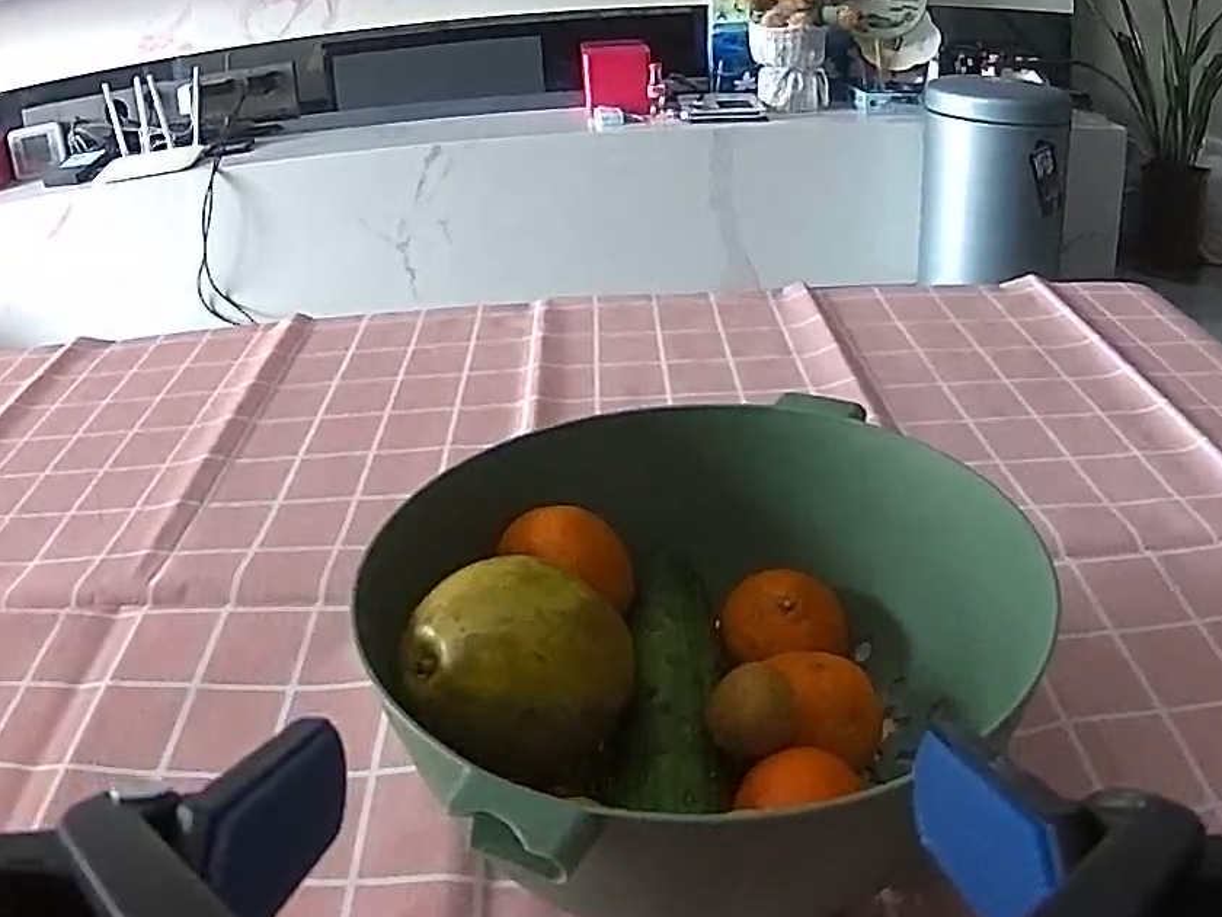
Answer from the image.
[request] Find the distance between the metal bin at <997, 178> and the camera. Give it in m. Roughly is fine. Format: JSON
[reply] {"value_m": 1.57}
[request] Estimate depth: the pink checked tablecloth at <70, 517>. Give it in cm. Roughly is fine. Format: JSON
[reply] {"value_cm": 49}
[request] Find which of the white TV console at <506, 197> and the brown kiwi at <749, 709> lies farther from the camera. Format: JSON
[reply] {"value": "white TV console"}
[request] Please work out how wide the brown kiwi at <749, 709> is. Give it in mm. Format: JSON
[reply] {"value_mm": 25}
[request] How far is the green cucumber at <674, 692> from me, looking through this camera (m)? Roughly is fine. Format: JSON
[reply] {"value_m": 0.31}
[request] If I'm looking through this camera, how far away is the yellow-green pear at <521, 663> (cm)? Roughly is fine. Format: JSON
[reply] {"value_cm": 27}
